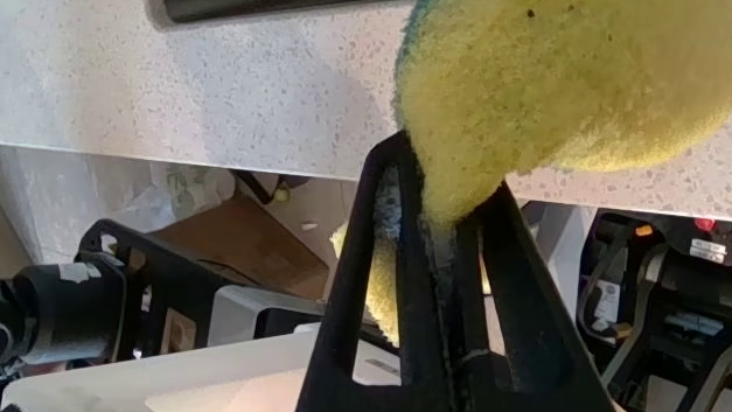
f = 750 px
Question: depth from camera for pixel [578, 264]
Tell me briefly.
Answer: It's roughly 1126mm from the lens.

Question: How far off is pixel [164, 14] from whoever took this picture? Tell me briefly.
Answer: Depth: 547mm.

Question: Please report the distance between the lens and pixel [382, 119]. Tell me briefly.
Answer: Looks like 415mm.

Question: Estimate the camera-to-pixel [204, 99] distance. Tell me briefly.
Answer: Its depth is about 525mm.

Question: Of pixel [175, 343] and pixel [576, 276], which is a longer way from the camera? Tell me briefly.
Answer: The farther one is pixel [576, 276].

